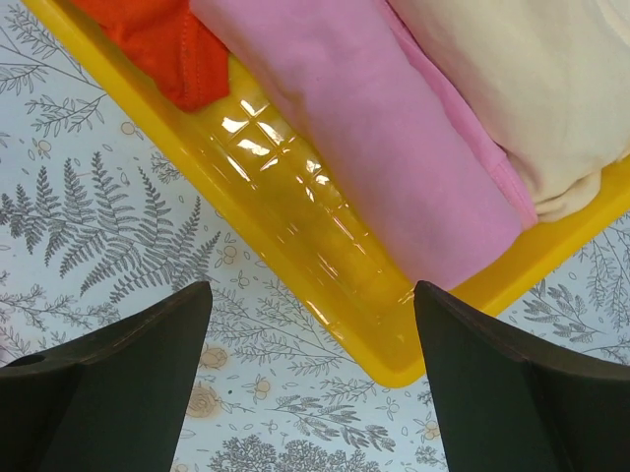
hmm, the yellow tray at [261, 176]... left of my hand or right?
The answer is left.
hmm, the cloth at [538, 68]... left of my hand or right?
The answer is right.
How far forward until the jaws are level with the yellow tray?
That'd be 12.2 centimeters.
